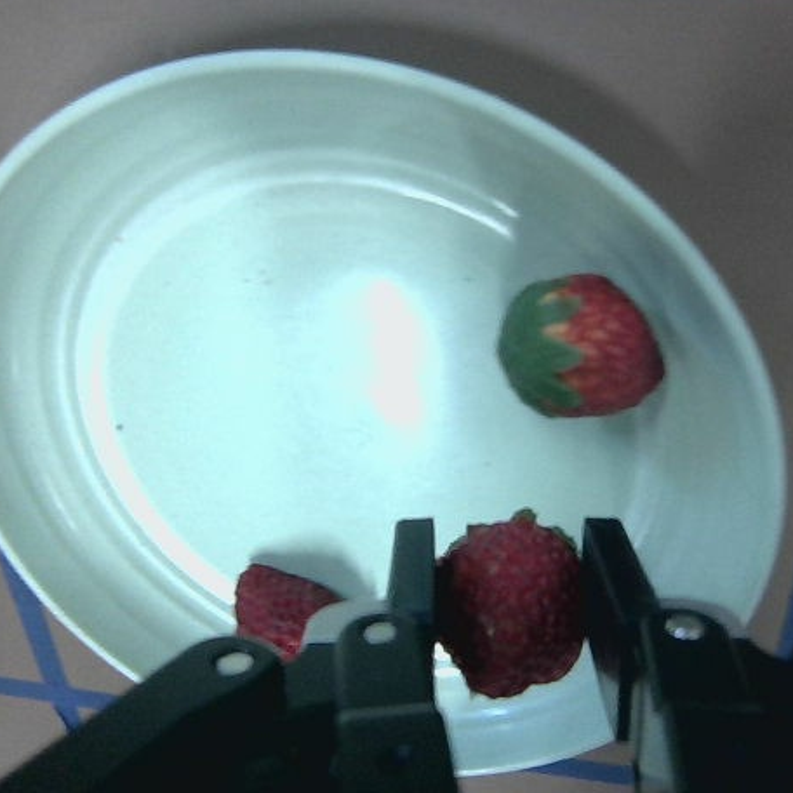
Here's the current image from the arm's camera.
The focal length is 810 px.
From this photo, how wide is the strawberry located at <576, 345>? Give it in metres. approximately 0.03 meters
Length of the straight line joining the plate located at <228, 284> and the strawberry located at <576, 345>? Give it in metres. approximately 0.08 meters
